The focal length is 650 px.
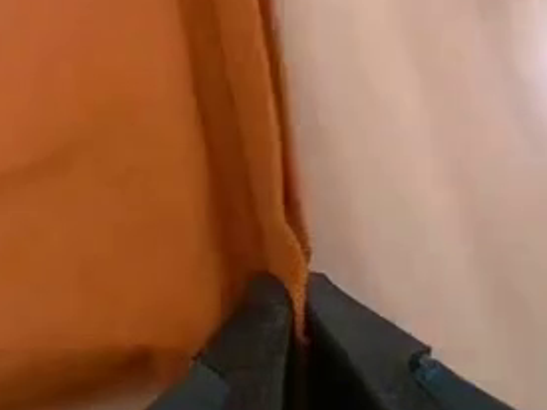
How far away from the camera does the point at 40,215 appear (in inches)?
4.62

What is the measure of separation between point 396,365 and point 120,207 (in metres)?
0.066

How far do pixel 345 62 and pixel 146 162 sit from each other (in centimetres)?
4.9

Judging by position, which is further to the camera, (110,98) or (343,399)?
(110,98)

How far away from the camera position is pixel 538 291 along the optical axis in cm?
13.2

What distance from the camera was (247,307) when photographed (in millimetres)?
92

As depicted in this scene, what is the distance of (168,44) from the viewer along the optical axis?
0.446ft

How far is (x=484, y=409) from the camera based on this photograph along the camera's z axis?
0.213 ft

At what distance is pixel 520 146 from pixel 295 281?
68mm

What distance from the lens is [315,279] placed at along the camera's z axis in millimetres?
105

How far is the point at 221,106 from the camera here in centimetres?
13.4

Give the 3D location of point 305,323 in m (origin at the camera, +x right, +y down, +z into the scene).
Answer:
(0.004, 0.017, 0.091)

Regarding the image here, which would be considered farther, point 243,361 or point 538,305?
point 538,305

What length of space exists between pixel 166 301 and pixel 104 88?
0.151ft

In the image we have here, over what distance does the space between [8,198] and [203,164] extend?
0.038 m

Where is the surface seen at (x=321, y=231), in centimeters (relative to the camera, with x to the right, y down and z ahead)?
(0.9, 0.5, 12.5)

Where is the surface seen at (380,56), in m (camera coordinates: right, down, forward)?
(0.024, -0.033, 0.145)

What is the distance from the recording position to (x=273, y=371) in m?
0.073

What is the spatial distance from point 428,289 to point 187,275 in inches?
1.82

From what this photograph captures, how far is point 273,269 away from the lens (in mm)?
119
